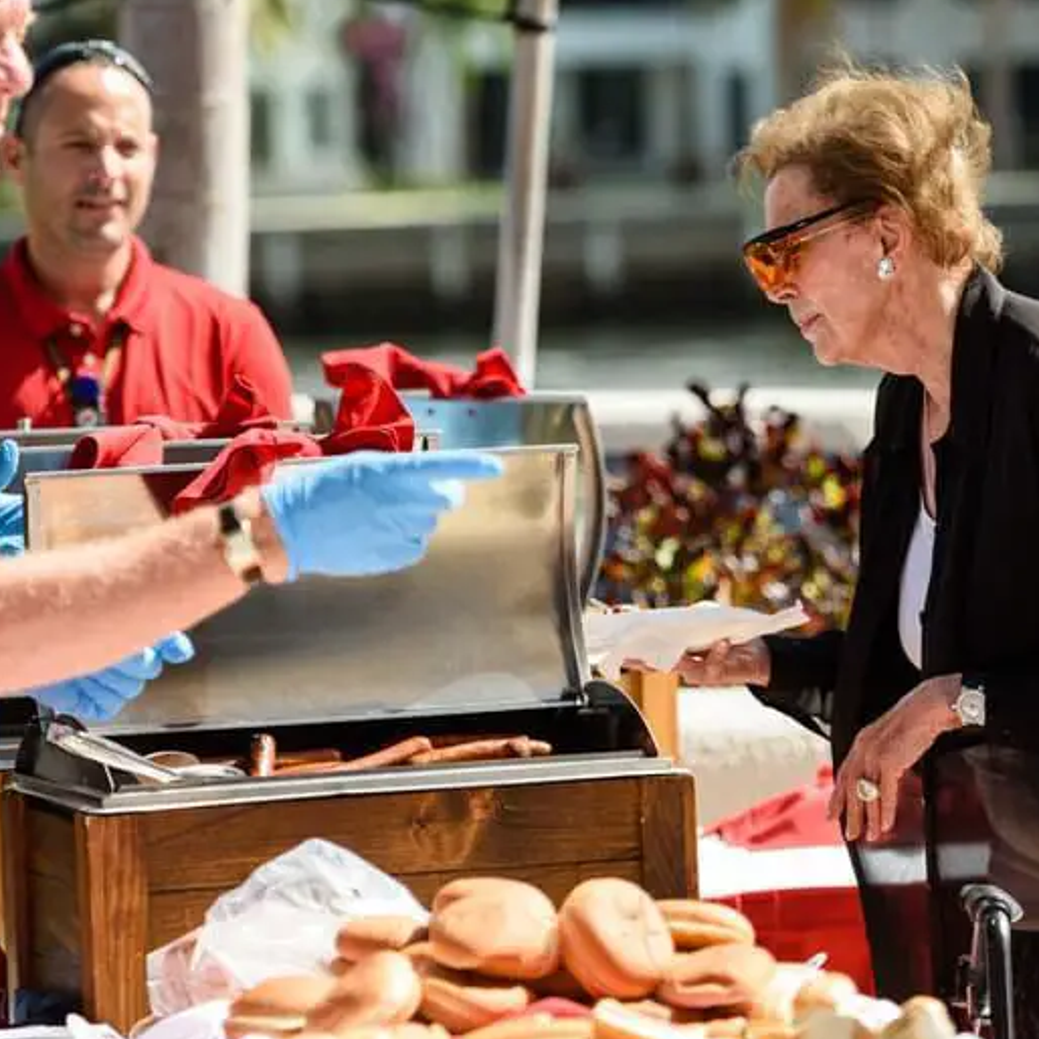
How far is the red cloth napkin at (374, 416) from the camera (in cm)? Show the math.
Endpoints: (320, 441), (416, 441)
Physical size ≈ 12.2 cm
Size in pixels = 416 − 320 = 96 px
Focal length ≈ 6210 px
Depth = focal length × physical size ÷ size in pixels = 6210 × 12.2 ÷ 96 = 789.2 cm
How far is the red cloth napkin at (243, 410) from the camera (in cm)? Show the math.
Endpoints: (203, 425), (281, 425)
Physical size ≈ 11.0 cm
Size in pixels = 281 − 203 = 78 px
Depth = focal length × physical size ÷ size in pixels = 6210 × 11.0 ÷ 78 = 875.8 cm
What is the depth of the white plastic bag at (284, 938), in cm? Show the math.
Endpoints: (150, 1014), (401, 882)
Physical size ≈ 29.5 cm
Size in pixels = √((401 − 150)² + (1014 − 882)²) = 284 px
Depth = focal length × physical size ÷ size in pixels = 6210 × 29.5 ÷ 284 = 645.1 cm
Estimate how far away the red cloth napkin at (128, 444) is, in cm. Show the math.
Endpoints: (71, 454), (187, 437)
Physical size ≈ 14.7 cm
Size in pixels = √((187 − 71)² + (454 − 437)²) = 117 px
Depth = focal length × physical size ÷ size in pixels = 6210 × 14.7 ÷ 117 = 780.2 cm
